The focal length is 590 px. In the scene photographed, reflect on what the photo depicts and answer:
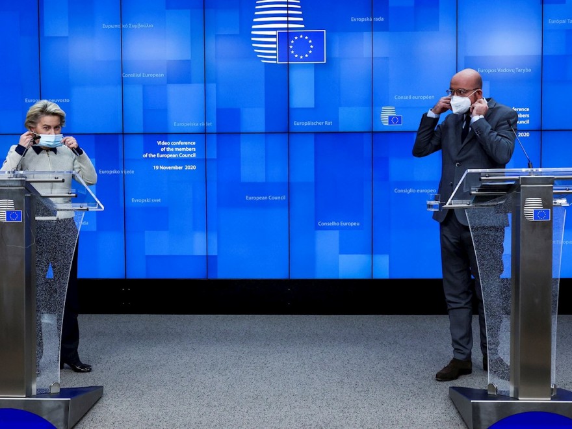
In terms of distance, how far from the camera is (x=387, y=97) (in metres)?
4.73

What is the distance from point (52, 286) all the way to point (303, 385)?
4.43 feet

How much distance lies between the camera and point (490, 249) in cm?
247

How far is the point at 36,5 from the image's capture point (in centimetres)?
473

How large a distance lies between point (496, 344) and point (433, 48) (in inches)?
115

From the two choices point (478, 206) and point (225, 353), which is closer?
point (478, 206)

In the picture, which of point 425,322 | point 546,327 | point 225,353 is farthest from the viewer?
point 425,322

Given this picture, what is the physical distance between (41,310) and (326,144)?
9.21 feet

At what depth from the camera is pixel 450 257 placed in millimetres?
3206

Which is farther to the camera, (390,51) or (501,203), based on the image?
(390,51)

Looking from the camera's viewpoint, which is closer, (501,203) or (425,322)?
(501,203)

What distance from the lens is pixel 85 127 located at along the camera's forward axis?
478cm

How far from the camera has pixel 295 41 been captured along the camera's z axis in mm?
4712

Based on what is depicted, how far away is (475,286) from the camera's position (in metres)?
3.25

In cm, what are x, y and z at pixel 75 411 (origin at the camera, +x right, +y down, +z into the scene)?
(-90, 84, 251)

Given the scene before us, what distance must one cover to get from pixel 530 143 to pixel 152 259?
124 inches

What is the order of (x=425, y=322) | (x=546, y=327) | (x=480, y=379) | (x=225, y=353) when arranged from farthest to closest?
(x=425, y=322), (x=225, y=353), (x=480, y=379), (x=546, y=327)

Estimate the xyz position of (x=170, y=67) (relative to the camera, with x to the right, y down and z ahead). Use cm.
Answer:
(-93, -119, 476)

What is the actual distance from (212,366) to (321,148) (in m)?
2.08

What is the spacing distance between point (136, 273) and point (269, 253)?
111cm

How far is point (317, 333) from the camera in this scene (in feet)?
13.8

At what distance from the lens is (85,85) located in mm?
4761

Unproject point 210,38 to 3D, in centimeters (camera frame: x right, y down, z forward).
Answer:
(-61, -141, 474)
